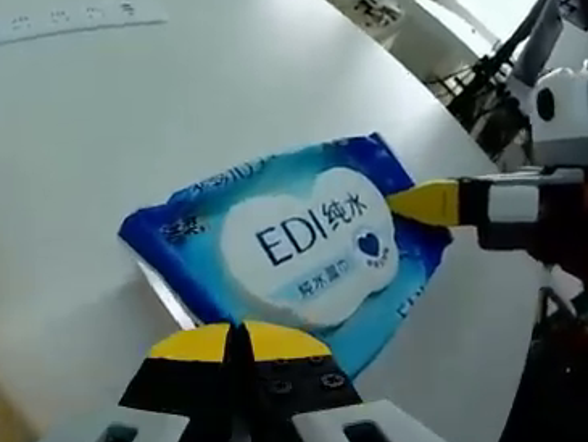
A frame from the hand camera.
Taking the surface at (401, 234) as the reference, how far behind it is the surface at (406, 329) in depth in mm?
52

Who's closer to the camera, the surface at (376, 387) or the surface at (195, 339)?
surface at (195, 339)

Camera distance of the surface at (39, 31) in mm?
218

Which is nearer to the camera, would you say: the surface at (289, 21) or the surface at (413, 25)?
surface at (289, 21)

